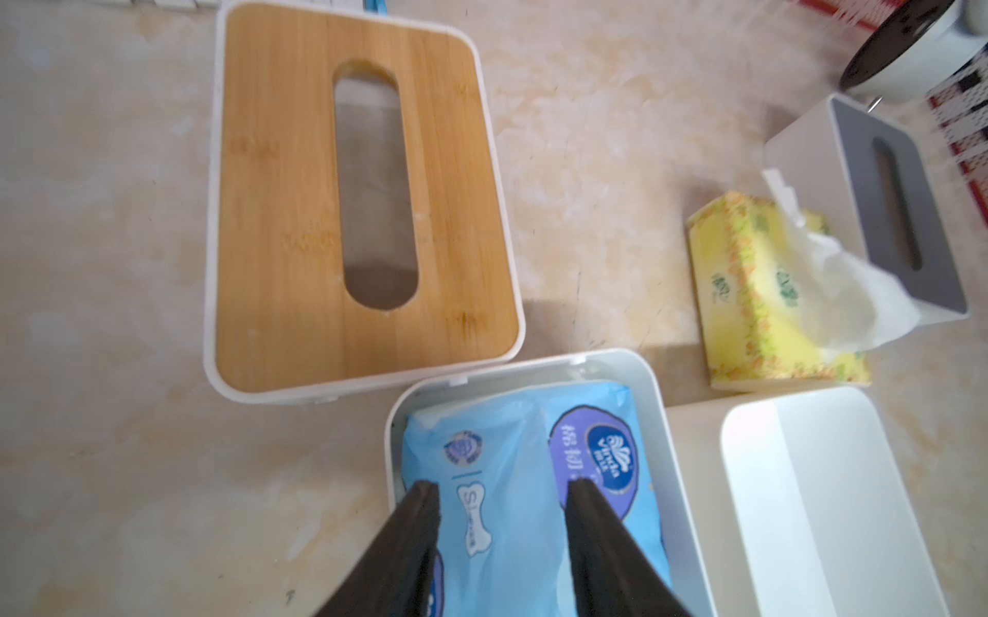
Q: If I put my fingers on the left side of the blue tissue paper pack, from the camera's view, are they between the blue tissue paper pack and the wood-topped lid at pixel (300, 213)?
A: yes
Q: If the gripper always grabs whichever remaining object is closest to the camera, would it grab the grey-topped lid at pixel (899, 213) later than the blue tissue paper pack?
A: yes
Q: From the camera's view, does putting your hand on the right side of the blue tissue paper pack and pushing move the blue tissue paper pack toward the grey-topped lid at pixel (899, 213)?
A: no
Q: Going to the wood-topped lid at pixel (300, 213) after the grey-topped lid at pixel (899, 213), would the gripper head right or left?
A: left
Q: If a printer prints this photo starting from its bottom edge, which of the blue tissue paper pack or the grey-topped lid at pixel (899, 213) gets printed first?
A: the blue tissue paper pack
